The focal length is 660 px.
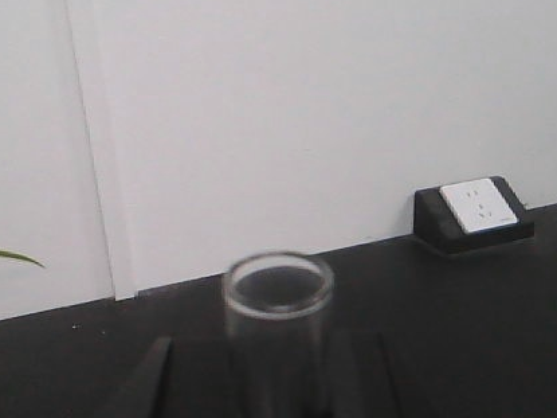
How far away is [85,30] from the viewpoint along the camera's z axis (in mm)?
730

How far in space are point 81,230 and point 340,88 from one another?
0.37 meters

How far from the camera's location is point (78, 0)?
28.28 inches

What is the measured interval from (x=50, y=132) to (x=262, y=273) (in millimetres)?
705

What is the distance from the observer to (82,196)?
0.79 m

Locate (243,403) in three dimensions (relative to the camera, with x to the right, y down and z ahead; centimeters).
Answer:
(-0.5, 2.9, 9.7)

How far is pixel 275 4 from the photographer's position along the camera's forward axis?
2.629 feet

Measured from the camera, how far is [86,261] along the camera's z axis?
81.8 centimetres

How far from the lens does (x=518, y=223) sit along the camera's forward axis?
937 mm

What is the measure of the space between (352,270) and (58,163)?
394 millimetres

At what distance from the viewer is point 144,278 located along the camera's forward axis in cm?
85.4

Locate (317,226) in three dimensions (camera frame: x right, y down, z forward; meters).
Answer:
(0.054, 0.025, 0.923)

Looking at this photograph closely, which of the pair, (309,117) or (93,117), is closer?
(93,117)

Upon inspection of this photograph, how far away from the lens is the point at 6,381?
68.4 centimetres

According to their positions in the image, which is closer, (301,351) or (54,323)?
(301,351)

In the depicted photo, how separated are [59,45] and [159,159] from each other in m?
0.17

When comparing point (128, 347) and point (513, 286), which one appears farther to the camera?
point (513, 286)

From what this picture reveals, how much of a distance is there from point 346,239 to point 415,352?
0.901ft

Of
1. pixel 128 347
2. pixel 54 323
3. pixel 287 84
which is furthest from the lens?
pixel 287 84

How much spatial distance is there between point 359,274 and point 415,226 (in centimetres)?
15.4

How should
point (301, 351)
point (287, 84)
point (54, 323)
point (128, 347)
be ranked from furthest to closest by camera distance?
point (287, 84)
point (54, 323)
point (128, 347)
point (301, 351)

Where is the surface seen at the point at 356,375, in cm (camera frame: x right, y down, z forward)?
(1.2, 2.6, 10.1)

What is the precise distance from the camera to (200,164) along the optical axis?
831 millimetres
